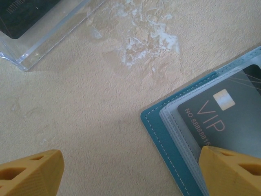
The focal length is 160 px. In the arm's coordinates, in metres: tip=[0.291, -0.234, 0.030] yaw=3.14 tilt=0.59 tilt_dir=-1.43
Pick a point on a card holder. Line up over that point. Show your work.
Card holder: pixel (163, 139)
Spot straight below the gripper: (132, 149)
Gap right in the picture ≈ 0.020 m
Gap up in the picture ≈ 0.008 m
Picture right, in the arm's axes = (cos(yaw), sin(yaw)) = (cos(3.14), sin(3.14)) = (-1.000, 0.002)
Picture up, in the arm's axes = (-sin(yaw), cos(yaw)) = (-0.002, -1.000)
Move = gap right * picture right + gap up * picture up = 0.020 * (-1.000, 0.002) + 0.008 * (-0.002, -1.000) = (-0.020, -0.008) m
Goal = tip + move = (0.291, -0.234) + (-0.020, -0.008) = (0.271, -0.242) m
Length of the move = sqrt((-0.020)^2 + (-0.008)^2) = 0.022 m
Lined up to begin with (within 0.02 m)? 0.022 >= 0.02, so no
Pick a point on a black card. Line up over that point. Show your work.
Black card: pixel (24, 12)
Spot straight below the gripper: (132, 149)
Gap right in the picture ≈ -0.072 m
Gap up in the picture ≈ 0.093 m
Picture right, in the arm's axes = (cos(yaw), sin(yaw)) = (cos(3.14), sin(3.14)) = (-1.000, 0.002)
Picture up, in the arm's axes = (-sin(yaw), cos(yaw)) = (-0.002, -1.000)
Move = gap right * picture right + gap up * picture up = -0.072 * (-1.000, 0.002) + 0.093 * (-0.002, -1.000) = (0.072, -0.093) m
Goal = tip + move = (0.291, -0.234) + (0.072, -0.093) = (0.363, -0.327) m
Length of the move = sqrt(0.072^2 + (-0.093)^2) = 0.118 m
Lined up to begin with (within 0.02 m)? 0.118 >= 0.02, so no
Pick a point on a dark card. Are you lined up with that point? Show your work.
Dark card: pixel (228, 119)
Spot straight below the gripper: (132, 149)
Gap right in the picture ≈ 0.058 m
Gap up in the picture ≈ 0.021 m
Picture right, in the arm's axes = (cos(yaw), sin(yaw)) = (cos(3.14), sin(3.14)) = (-1.000, 0.002)
Picture up, in the arm's axes = (-sin(yaw), cos(yaw)) = (-0.002, -1.000)
Move = gap right * picture right + gap up * picture up = 0.058 * (-1.000, 0.002) + 0.021 * (-0.002, -1.000) = (-0.058, -0.021) m
Goal = tip + move = (0.291, -0.234) + (-0.058, -0.021) = (0.233, -0.255) m
Length of the move = sqrt((-0.058)^2 + (-0.021)^2) = 0.062 m
Lined up (within 0.02 m)? 0.062 >= 0.02, so no
